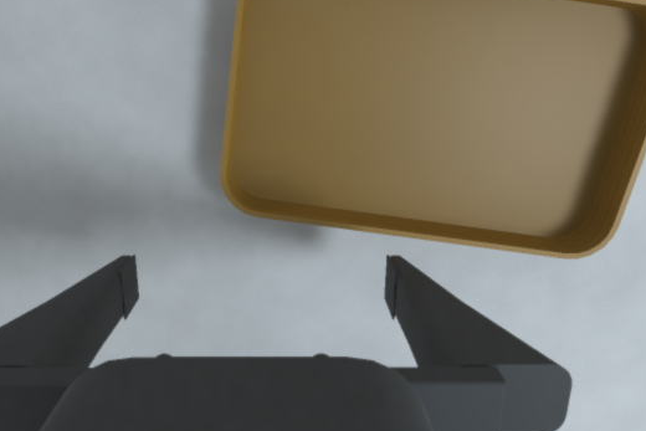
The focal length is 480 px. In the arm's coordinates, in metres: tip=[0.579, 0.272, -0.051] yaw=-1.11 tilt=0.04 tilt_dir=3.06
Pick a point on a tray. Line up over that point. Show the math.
Tray: at (441, 101)
Spot straight below the gripper: (268, 234)
Error right in the picture: about 0.070 m
Error up in the picture: about 0.060 m
Picture right, in the arm's axes = (cos(yaw), sin(yaw)) = (cos(-1.11), sin(-1.11)) = (0.445, -0.896)
Picture up, in the arm's axes = (-sin(yaw), cos(yaw)) = (0.896, 0.445)
Move = error right * picture right + error up * picture up = 0.070 * (0.445, -0.896) + 0.060 * (0.896, 0.445) = (0.085, -0.036) m
New position = tip + move = (0.579, 0.272) + (0.085, -0.036) = (0.664, 0.236) m
Distance to move = sqrt(0.085^2 + (-0.036)^2) = 0.092 m
Lined up to begin with (within 0.02 m)? 0.092 >= 0.02, so no
